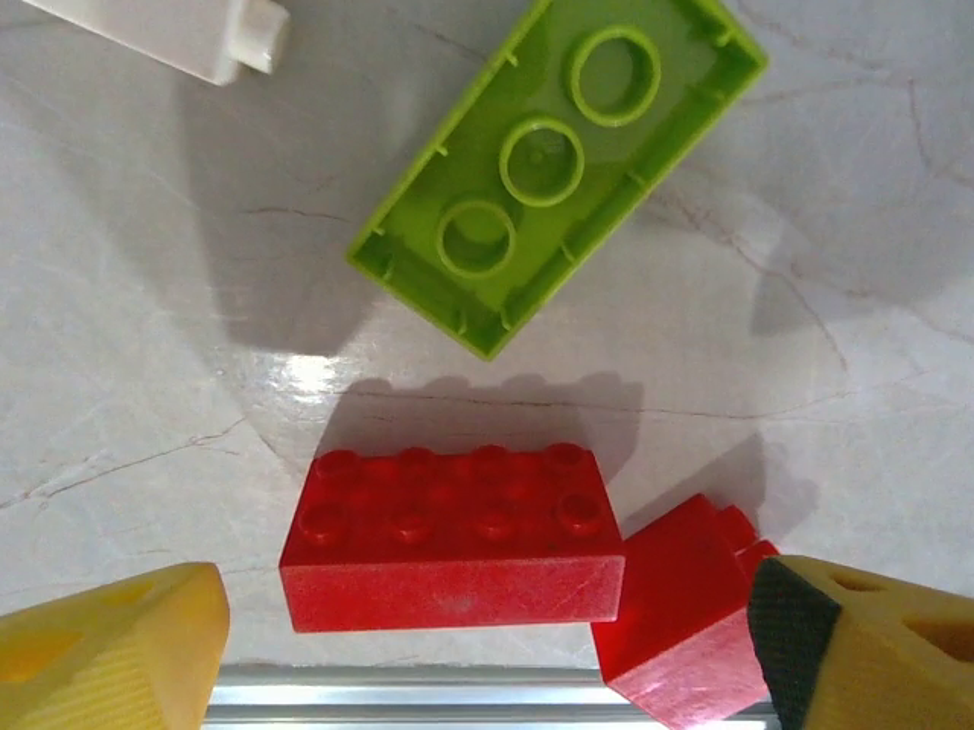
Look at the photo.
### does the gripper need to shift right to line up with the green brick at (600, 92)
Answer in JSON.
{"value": true}

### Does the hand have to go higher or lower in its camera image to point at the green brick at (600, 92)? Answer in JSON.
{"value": "up"}

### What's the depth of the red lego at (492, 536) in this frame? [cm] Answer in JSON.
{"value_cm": 10.8}

